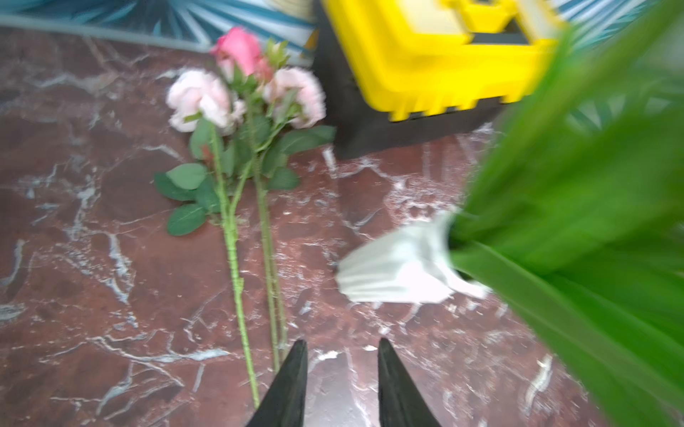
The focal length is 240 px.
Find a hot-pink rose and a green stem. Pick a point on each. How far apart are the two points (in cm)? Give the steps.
Hot-pink rose: at (236, 46), depth ≈ 25.8 cm
Green stem: at (229, 227), depth ≈ 26.7 cm
Difference in the image plane ≈ 18.4 cm
Depth difference = 26.7 − 25.8 = 0.9 cm
Total distance = √(difference in the image plane² + depth difference²) = √(18.4² + 0.9²) = 18.4 cm
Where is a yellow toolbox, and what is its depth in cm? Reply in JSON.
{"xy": [435, 55], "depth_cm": 21.7}
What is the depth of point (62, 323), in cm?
21.1
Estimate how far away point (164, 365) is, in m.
0.226
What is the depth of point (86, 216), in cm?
23.9
